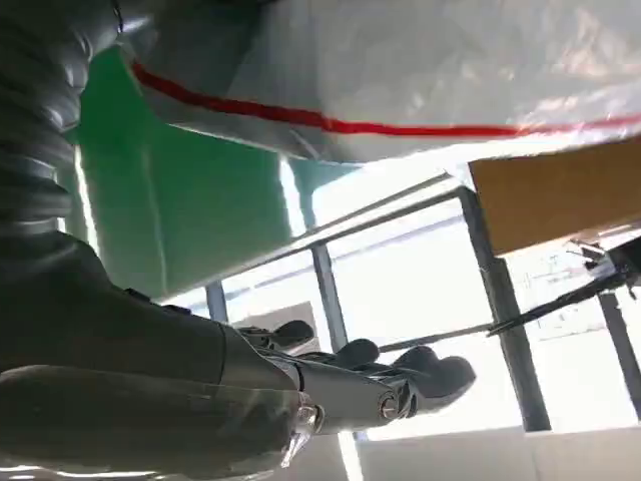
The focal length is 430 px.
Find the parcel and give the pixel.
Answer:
(458, 69)

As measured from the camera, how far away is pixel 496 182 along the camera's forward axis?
427mm

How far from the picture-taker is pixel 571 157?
385 millimetres

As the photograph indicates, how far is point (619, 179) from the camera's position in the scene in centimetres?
36.0

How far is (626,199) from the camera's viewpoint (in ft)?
1.181

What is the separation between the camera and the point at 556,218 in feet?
1.295

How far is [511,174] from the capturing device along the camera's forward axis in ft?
1.367

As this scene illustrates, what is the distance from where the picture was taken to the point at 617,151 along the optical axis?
14.33 inches
